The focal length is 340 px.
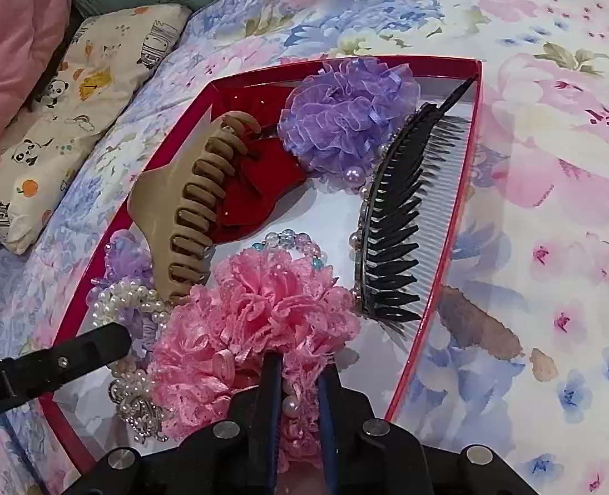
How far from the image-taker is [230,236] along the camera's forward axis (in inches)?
7.62

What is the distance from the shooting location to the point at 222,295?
0.430 feet

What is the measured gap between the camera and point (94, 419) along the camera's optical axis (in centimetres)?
17.4

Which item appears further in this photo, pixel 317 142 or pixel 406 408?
pixel 317 142

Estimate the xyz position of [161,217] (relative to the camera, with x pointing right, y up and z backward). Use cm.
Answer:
(-8.1, 1.8, -18.3)

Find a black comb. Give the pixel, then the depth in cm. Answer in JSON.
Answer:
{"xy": [401, 221], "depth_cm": 13.2}

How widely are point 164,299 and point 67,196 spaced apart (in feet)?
1.014

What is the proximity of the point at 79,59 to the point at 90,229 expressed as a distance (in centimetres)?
40.0

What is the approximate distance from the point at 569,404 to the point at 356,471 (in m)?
0.094

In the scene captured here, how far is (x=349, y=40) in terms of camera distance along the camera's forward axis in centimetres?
25.4

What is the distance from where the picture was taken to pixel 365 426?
2.99 inches

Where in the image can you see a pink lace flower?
(262, 316)

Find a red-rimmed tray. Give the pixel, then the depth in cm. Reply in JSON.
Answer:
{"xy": [323, 210], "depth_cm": 17.9}

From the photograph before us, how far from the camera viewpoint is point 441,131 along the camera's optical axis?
172 mm

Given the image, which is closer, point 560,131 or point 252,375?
point 252,375

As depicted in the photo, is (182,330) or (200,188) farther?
(200,188)

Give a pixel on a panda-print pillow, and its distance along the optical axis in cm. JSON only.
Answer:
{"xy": [62, 132], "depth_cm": 37.8}

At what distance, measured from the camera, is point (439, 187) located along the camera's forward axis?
15.7cm

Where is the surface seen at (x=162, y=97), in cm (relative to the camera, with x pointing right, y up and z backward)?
(-17.1, 18.8, -36.8)

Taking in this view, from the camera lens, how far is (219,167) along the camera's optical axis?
189 mm

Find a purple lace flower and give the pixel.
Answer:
(346, 115)

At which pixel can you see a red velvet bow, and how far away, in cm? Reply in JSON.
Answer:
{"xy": [251, 193], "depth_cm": 19.3}

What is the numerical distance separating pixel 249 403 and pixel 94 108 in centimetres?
49.1
